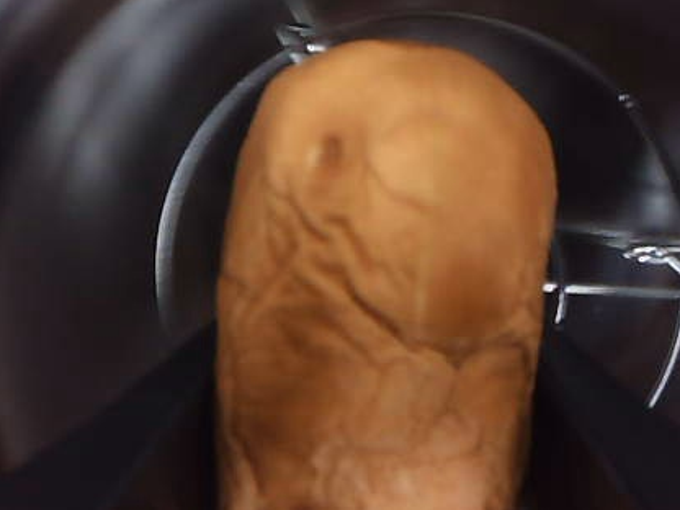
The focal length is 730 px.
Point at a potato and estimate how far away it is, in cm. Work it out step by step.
Location: (393, 214)
Opposite edges: (219, 283), (539, 317)
Apparent span = √((539 - 219)² + (317 - 283)²) = 322 px
Physical span ≈ 4.2 cm
Depth = focal length × physical span / apparent span = 730 × 4.2 / 322 = 9.5 cm
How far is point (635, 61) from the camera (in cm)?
14.0
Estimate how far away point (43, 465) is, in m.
0.077
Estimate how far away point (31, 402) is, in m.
0.127
